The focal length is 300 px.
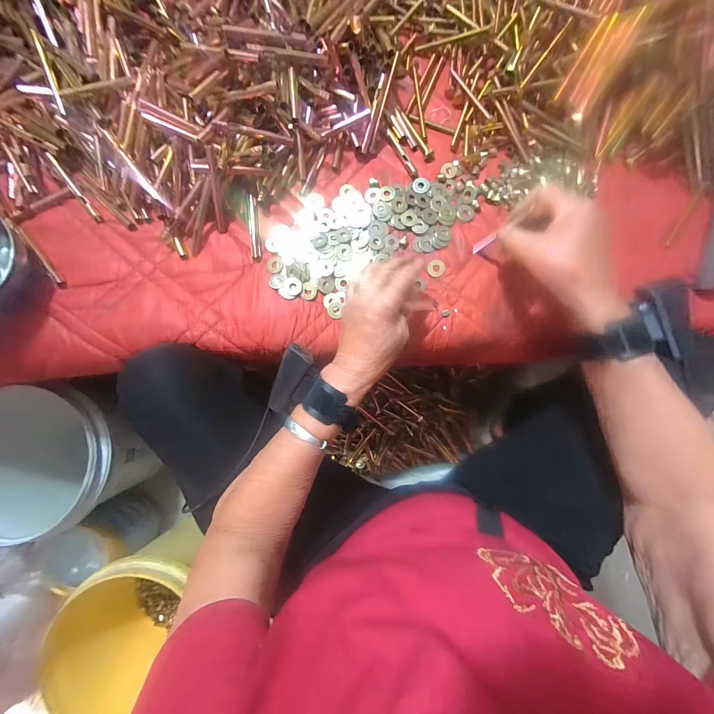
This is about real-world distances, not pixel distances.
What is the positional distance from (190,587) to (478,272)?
0.438 m

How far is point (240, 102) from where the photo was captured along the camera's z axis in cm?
35.6

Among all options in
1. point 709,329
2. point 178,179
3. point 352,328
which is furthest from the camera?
point 709,329

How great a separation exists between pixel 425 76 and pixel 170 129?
342 mm

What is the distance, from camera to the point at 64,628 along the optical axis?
52.6 cm

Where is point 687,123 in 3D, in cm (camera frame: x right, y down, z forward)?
(40.5, -28.7, 37.0)

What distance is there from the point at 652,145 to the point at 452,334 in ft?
1.183

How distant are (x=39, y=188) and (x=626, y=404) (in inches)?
26.53

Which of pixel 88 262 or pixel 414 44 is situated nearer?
pixel 88 262

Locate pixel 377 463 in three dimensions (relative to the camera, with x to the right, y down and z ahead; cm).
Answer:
(4.4, 22.8, 64.2)

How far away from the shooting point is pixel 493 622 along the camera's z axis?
7.96 inches

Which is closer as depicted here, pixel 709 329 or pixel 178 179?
pixel 178 179

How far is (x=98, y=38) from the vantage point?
36.2cm

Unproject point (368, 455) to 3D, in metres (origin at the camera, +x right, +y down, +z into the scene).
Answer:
(0.026, 0.211, 0.647)

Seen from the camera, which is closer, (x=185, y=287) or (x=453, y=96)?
(x=185, y=287)

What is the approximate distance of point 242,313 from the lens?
36.5cm

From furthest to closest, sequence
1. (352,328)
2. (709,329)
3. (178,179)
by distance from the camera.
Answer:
(709,329)
(178,179)
(352,328)

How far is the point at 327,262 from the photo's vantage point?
374 mm

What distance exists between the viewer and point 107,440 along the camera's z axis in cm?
54.7

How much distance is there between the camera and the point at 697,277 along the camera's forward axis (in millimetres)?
388

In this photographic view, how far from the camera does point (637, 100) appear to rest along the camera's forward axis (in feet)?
1.274

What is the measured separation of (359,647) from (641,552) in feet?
0.845

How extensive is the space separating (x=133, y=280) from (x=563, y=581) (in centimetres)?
53.3
